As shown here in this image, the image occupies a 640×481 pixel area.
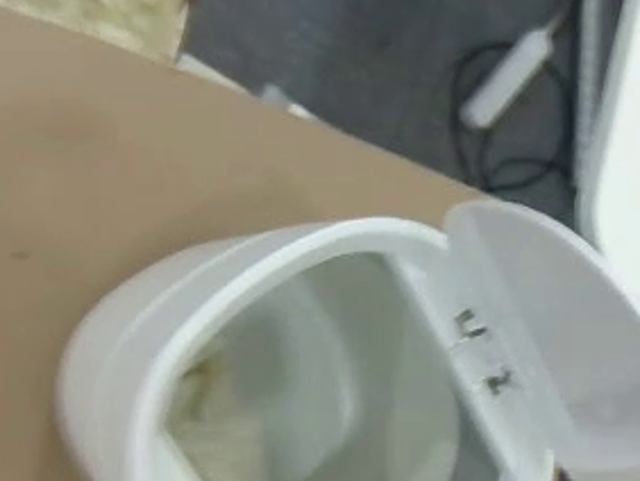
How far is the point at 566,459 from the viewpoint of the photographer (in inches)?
9.78

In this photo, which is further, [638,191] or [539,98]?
[539,98]

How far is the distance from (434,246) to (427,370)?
86 mm

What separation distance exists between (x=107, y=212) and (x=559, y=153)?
1.40 meters

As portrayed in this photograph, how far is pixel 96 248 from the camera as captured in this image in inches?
13.13

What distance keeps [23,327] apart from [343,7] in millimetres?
1184

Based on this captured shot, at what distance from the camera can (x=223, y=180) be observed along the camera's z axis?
358 mm

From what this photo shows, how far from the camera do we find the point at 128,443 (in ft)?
0.67

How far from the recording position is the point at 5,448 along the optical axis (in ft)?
1.03

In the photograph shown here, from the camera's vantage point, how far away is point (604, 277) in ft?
0.50

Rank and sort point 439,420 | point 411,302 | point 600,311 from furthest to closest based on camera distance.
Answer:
point 439,420 > point 411,302 > point 600,311

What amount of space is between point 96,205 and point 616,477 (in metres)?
0.23

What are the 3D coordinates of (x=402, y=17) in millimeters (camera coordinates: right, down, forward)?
(143, -408, 1461)

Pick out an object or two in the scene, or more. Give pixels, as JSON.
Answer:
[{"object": "white bin", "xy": [114, 393]}]

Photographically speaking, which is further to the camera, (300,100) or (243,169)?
(300,100)

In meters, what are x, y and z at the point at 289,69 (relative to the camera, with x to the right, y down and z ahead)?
(-0.054, -0.285, 1.353)

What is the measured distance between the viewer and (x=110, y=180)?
337 mm

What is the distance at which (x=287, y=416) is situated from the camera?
368mm
